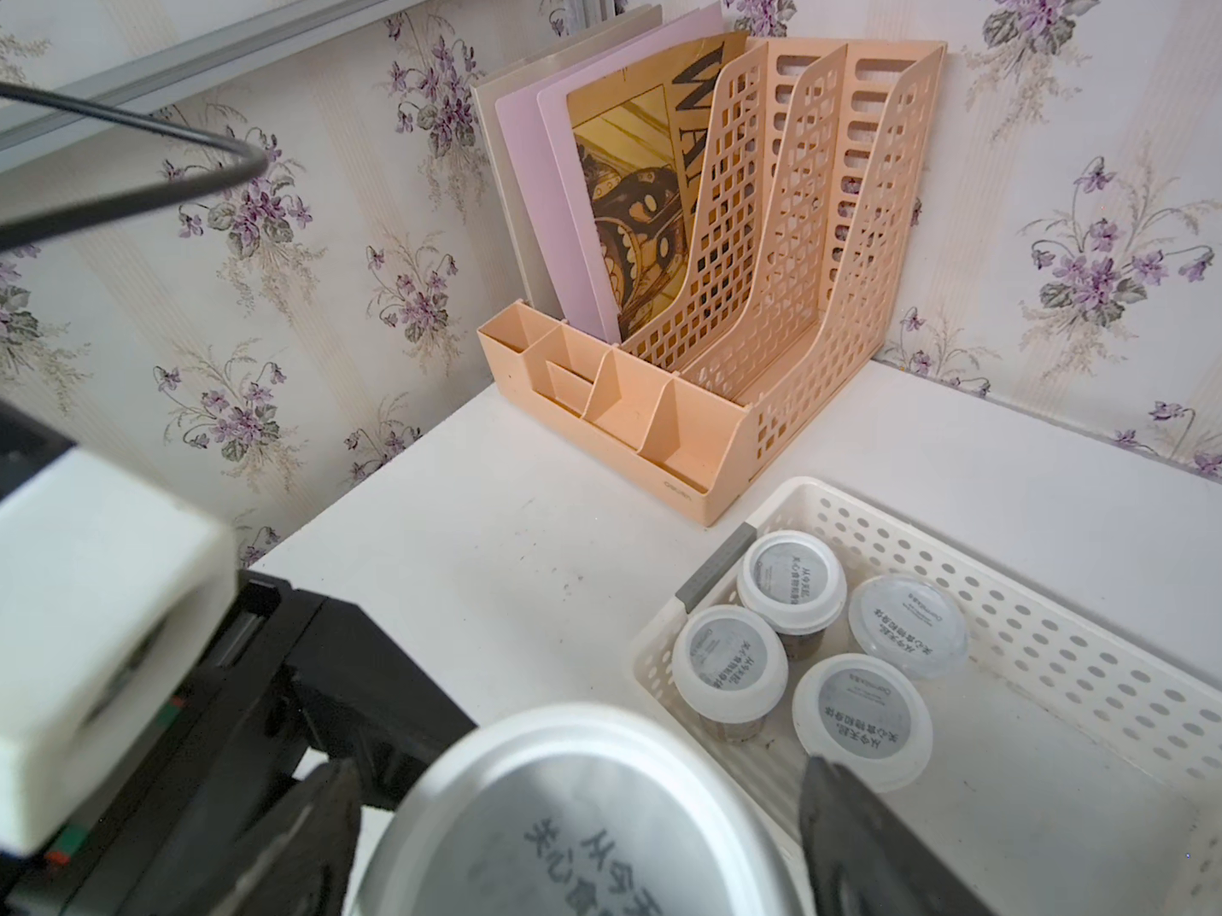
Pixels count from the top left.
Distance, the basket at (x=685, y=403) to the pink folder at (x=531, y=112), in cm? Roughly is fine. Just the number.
28
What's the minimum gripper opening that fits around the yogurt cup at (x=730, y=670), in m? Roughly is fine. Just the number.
0.07
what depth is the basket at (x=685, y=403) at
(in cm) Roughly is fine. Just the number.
55
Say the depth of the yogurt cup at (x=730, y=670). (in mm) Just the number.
368
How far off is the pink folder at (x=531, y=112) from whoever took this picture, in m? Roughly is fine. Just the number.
0.51
